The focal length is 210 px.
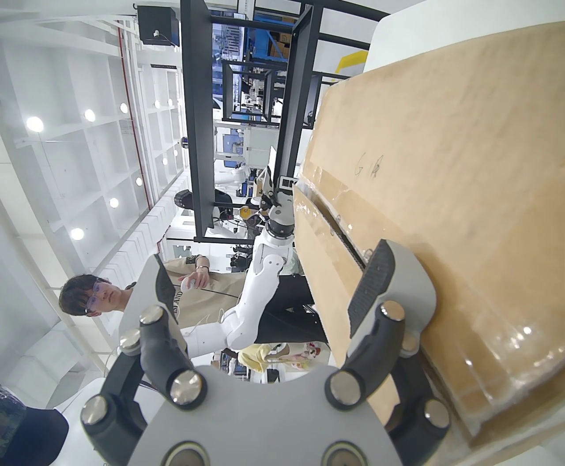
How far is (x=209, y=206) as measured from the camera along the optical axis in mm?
980

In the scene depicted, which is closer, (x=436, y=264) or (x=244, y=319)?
(x=436, y=264)

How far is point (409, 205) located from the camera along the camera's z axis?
4.11 inches

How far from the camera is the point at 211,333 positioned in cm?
62.3

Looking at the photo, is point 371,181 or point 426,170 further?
point 371,181

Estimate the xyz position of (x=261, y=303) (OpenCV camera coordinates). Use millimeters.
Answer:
(-48, 214, 605)

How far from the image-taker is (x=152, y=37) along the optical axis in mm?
2542

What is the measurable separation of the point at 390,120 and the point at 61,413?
697 millimetres

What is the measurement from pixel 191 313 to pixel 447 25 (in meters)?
1.16

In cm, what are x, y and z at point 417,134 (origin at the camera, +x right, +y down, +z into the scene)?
(7.0, -4.8, 10.4)

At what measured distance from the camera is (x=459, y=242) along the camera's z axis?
0.08 metres

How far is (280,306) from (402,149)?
3.315 feet

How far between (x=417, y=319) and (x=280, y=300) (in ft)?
3.32

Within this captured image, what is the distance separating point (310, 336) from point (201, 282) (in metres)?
0.57

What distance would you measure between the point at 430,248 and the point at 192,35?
0.74 metres

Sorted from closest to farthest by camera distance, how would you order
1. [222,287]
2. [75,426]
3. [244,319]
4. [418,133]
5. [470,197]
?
[470,197]
[418,133]
[75,426]
[244,319]
[222,287]

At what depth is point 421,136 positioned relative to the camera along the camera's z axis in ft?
0.33

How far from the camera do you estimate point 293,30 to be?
73.8cm

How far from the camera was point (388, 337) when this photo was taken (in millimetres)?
66

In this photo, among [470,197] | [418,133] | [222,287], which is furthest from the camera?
[222,287]

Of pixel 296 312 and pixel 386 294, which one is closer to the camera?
pixel 386 294

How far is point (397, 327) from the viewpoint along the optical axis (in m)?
0.07

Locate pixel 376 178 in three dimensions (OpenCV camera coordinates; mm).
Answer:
(62, -32, 135)
